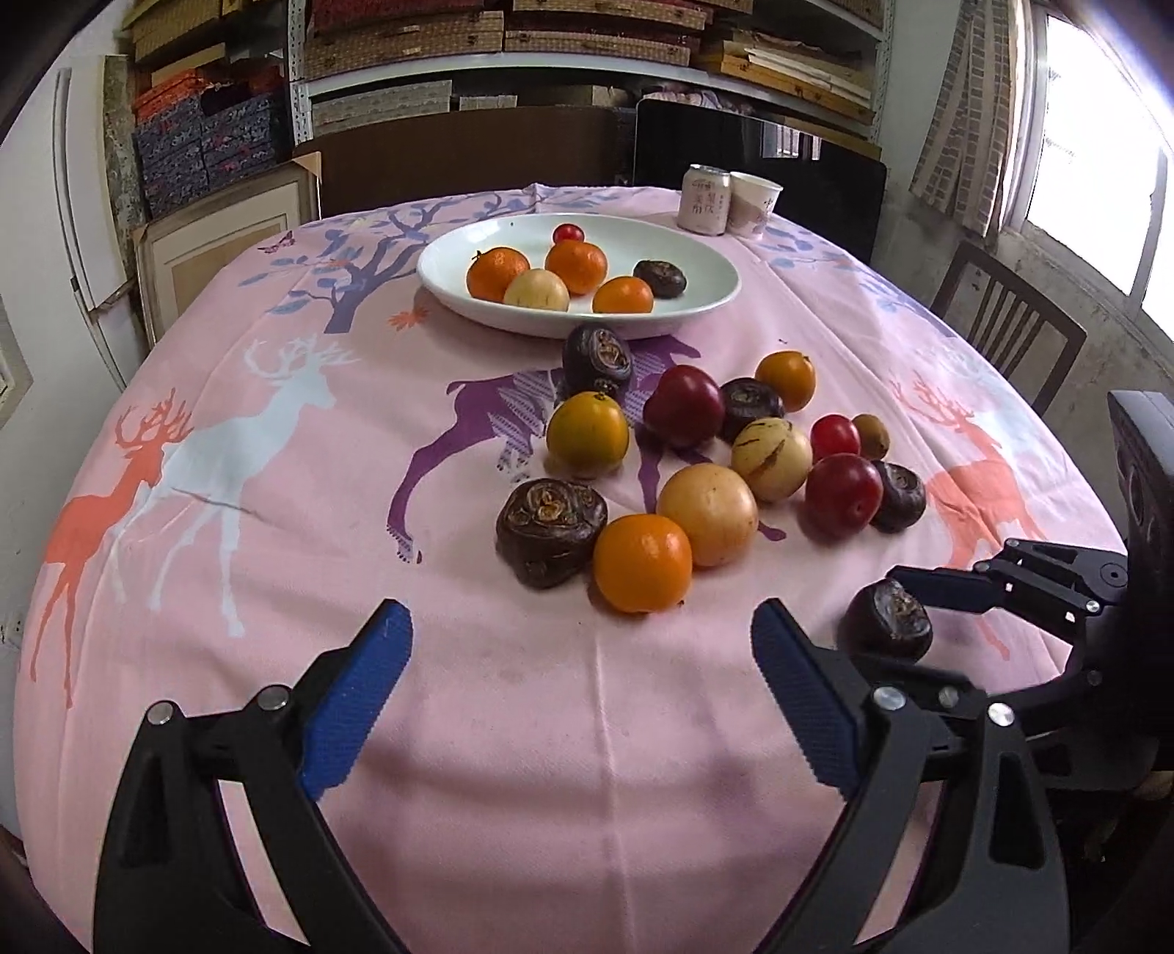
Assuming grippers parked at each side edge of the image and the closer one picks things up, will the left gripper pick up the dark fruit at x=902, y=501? no
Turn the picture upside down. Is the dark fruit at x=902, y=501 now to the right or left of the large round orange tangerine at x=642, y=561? left
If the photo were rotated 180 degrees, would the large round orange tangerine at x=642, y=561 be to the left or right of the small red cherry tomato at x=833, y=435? right
